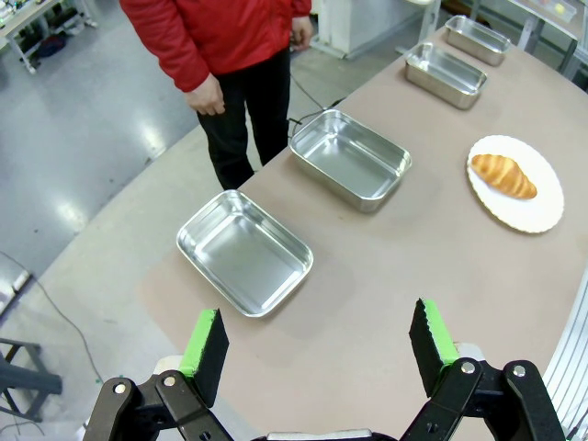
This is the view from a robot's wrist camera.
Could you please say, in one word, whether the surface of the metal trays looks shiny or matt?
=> Shiny
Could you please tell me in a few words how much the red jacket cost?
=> The photo can't tell me that.
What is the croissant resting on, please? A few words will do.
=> On a white plate
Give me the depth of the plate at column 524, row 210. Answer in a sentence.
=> I'd estimate 20.1 inches.
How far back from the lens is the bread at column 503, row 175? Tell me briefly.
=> 20.0 inches, roughly.
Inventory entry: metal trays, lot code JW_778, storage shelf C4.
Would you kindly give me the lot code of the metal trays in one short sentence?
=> The lot code of the metal trays is JW_778.
